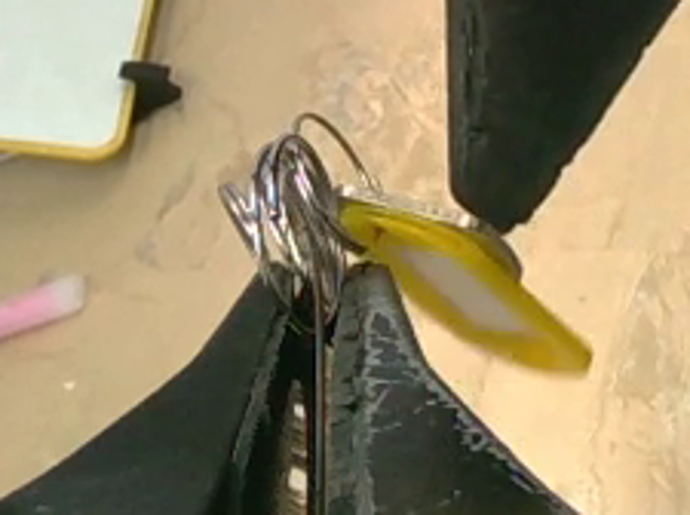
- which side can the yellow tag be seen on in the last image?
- Right.
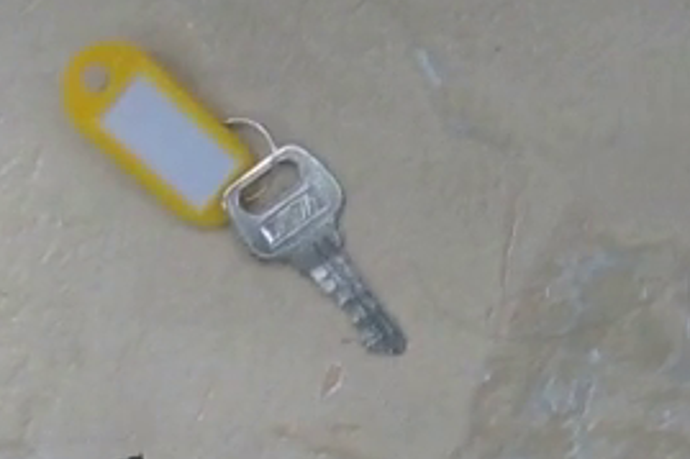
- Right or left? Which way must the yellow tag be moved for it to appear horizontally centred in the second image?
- Right.
